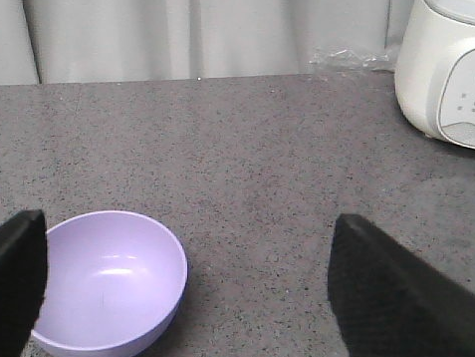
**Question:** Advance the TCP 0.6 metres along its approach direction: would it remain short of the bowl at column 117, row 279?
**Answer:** no

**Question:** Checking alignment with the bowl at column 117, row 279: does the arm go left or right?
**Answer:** left

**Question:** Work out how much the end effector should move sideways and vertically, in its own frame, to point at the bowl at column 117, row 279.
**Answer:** 0.065 metres to the left, 0.215 metres down

